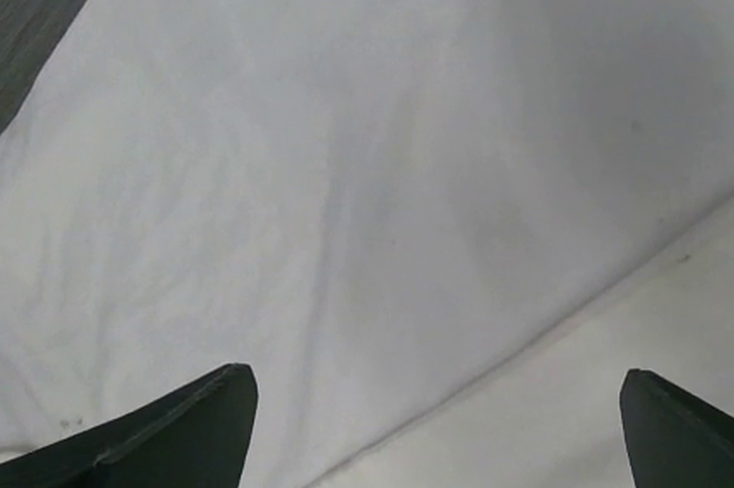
### What forward advance puts the fingertips level with the fabric at (344,148)? I need it in m. Format: JSON
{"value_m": 0.126}

### what sideways move puts the gripper in line with the fabric at (344,148)? I need it in m. Format: JSON Positive means right.
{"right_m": -0.037}

